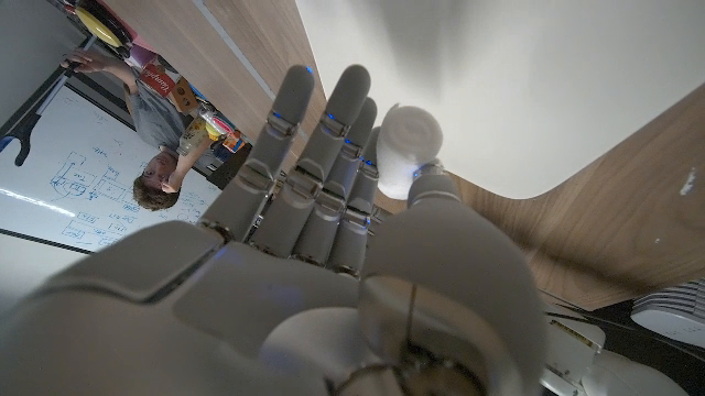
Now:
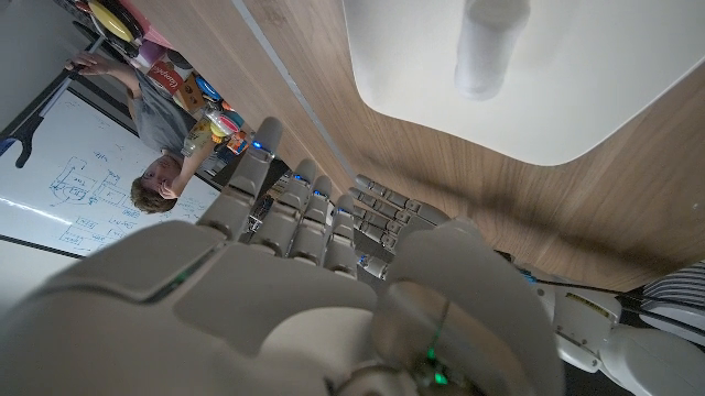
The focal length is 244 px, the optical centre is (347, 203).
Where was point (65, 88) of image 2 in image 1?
[62, 84]
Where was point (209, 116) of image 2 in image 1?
[203, 116]
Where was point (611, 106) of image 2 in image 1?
[566, 153]
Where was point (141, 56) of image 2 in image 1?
[133, 58]
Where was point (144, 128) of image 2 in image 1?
[142, 124]
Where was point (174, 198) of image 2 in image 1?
[174, 192]
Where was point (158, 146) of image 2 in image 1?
[156, 142]
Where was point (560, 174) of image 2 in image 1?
[531, 201]
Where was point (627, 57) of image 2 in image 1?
[575, 113]
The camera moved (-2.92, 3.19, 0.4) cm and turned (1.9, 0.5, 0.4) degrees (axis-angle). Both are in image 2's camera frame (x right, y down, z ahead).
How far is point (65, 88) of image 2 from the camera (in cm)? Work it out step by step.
Same point in image 1: (62, 84)
Lens distortion: small, but non-square pixels can throw off triangulation
Depth by eye ≈ 127.2 cm
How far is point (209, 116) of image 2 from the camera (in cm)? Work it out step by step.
Same point in image 1: (203, 116)
Lens distortion: small
With the camera's turn undone = (203, 116) rotated by (-1.9, -0.5, -0.4) degrees = (201, 126)
Disparity in y = 126 − 116 = 10 px
Pixels from centre = 126 − 203 = -77 px
Depth = (focal length × move down − pixels from centre × move ahead) / disparity = (244 × 3.19 − (-77) × 0.4) / 10 = (778.36 − (-30.8)) / 10 = 809.16 / 10 = 80.9 cm
